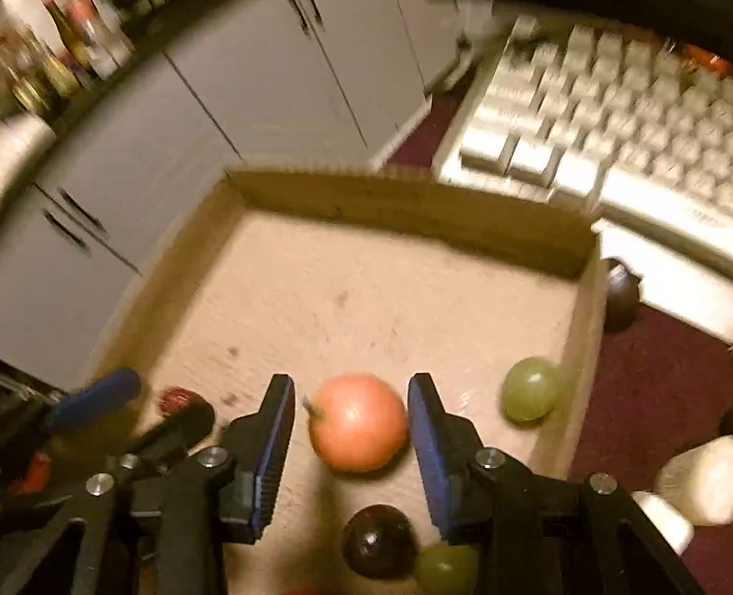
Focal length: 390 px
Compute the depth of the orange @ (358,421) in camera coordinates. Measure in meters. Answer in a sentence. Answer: The camera sees the orange @ (358,421) at a depth of 0.122 meters.
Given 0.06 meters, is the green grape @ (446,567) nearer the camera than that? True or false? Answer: false
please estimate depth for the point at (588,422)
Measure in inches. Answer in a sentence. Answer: Relative to the camera, the point at (588,422) sits at a depth of 5.0 inches.
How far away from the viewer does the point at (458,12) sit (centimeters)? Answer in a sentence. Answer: Relative to the camera, the point at (458,12) sits at a depth of 121.8 centimeters.
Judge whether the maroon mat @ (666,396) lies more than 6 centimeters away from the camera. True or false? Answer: true
